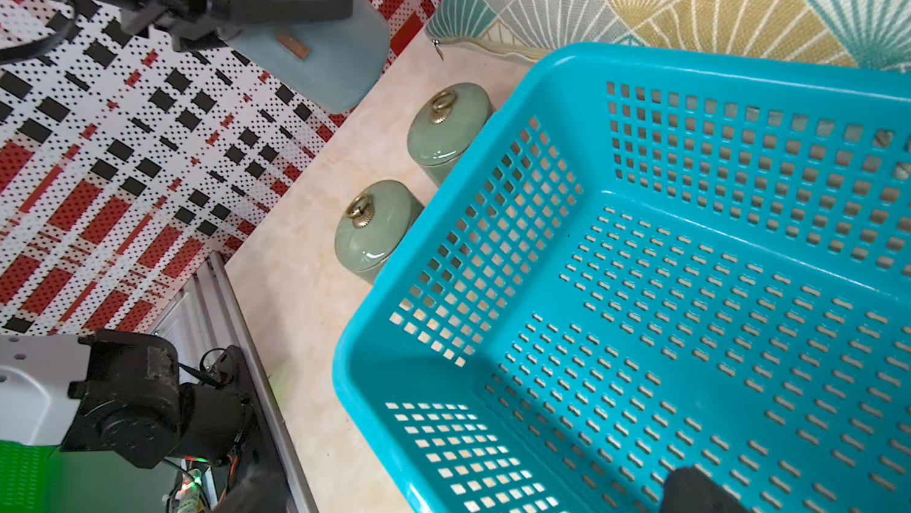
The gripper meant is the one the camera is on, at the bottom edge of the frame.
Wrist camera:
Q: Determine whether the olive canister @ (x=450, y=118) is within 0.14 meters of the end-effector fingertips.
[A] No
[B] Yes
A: [A] No
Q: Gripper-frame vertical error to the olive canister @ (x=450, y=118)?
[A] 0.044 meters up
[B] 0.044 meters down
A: [A] 0.044 meters up
